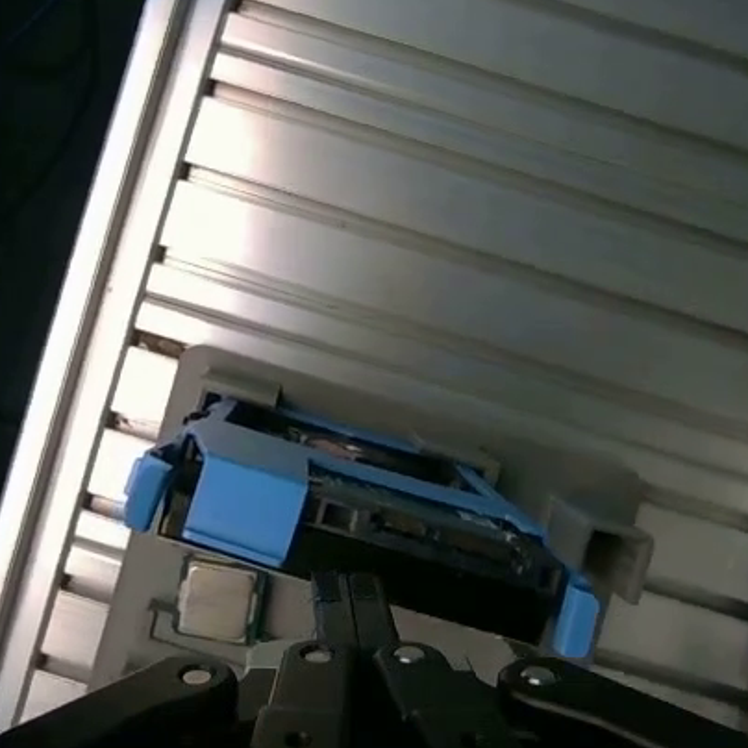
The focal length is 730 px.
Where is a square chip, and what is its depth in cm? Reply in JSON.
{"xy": [215, 600], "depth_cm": 31.9}
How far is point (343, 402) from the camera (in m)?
0.334
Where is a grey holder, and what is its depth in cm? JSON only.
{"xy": [595, 513], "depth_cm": 30.5}
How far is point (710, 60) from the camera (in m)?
0.331
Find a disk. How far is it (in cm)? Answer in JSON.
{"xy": [352, 493], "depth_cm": 19.3}
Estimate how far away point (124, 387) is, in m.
0.338
